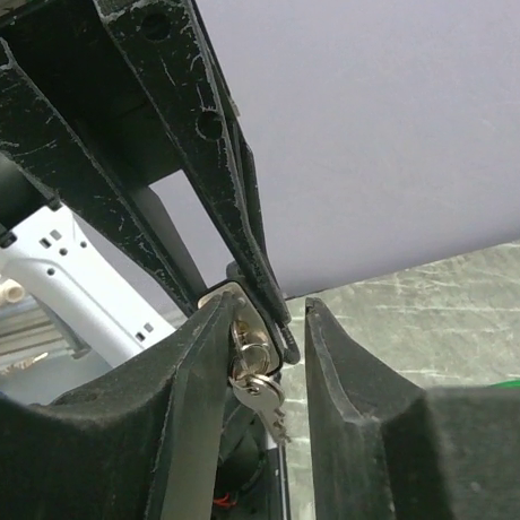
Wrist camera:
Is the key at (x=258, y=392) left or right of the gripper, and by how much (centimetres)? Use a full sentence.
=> Laterally, the key at (x=258, y=392) lies away from the gripper tips by 0.3 centimetres to the left.
